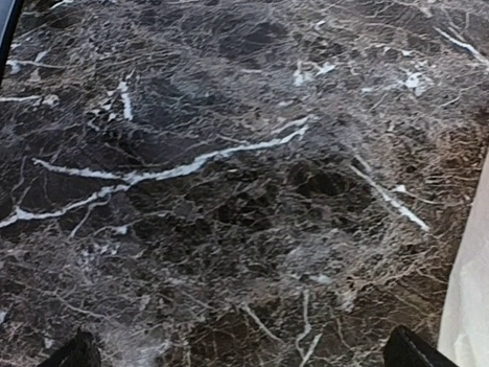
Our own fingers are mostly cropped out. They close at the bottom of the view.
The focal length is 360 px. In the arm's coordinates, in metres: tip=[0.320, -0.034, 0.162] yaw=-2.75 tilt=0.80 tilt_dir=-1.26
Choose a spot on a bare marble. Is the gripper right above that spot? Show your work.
Bare marble: at (246, 117)
Where the gripper would land: (225, 322)
Error right in the image ≈ 0.018 m
Error up in the image ≈ 0.156 m
Image right, in the arm's axes = (cos(yaw), sin(yaw)) = (cos(-2.75), sin(-2.75)) = (-0.924, -0.382)
Image up, in the arm's axes = (-sin(yaw), cos(yaw)) = (0.382, -0.924)
Move = error right * image right + error up * image up = 0.018 * (-0.924, -0.382) + 0.156 * (0.382, -0.924) = (0.043, -0.151) m
Target = tip + move = (0.320, -0.034) + (0.043, -0.151) = (0.363, -0.185) m
Distance to move = sqrt(0.043^2 + (-0.151)^2) = 0.157 m
Lined up (within 0.02 m)? 0.157 >= 0.02, so no
